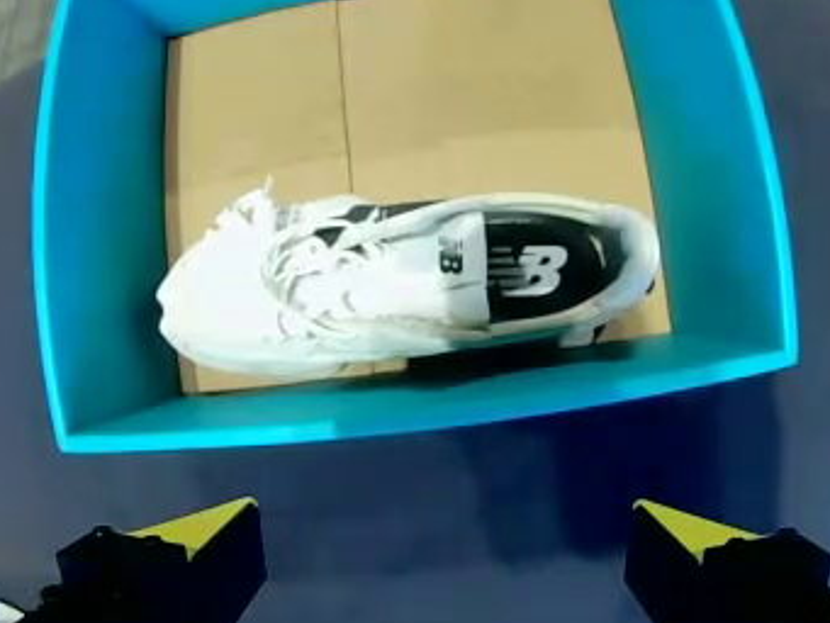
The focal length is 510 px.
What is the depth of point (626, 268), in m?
0.229
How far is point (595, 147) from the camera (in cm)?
33.7
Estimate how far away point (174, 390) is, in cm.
32.8
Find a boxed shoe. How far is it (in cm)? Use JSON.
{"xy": [415, 278], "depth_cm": 23.8}
